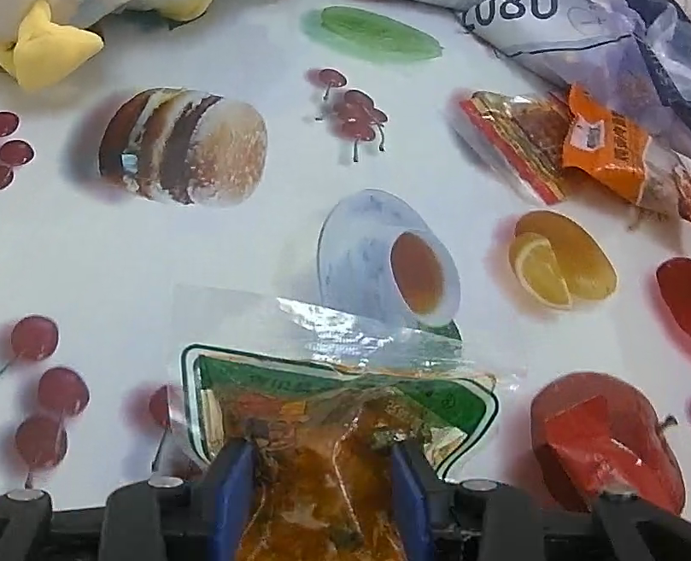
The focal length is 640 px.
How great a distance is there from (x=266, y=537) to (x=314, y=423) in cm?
3.0

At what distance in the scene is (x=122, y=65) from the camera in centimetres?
34.4

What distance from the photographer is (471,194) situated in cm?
34.6

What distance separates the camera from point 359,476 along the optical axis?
0.146 metres

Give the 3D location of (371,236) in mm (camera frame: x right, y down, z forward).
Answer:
(12, -21, 301)

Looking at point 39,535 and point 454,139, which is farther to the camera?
point 454,139

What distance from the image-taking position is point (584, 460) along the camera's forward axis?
248 mm

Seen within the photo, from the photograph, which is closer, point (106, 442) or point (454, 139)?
point (106, 442)

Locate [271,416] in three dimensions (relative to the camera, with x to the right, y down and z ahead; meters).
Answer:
(-0.018, 0.033, 0.154)

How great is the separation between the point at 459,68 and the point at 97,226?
0.952 feet

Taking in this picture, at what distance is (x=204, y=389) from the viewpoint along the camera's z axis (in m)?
0.160

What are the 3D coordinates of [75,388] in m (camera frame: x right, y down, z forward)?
(-0.093, 0.037, 0.205)

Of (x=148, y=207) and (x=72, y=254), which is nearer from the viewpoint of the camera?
(x=72, y=254)

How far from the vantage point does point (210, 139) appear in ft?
1.041

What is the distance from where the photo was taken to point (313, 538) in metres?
0.139

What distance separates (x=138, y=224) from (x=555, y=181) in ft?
0.816

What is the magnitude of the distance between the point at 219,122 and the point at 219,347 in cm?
19.4

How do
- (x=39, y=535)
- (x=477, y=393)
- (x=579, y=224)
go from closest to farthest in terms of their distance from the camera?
(x=39, y=535)
(x=477, y=393)
(x=579, y=224)

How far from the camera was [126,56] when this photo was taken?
349 millimetres

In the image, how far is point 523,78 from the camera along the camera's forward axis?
457mm

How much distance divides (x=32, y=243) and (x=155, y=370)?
3.18 inches

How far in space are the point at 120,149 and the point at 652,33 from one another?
1.198 feet

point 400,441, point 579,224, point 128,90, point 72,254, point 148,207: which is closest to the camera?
point 400,441
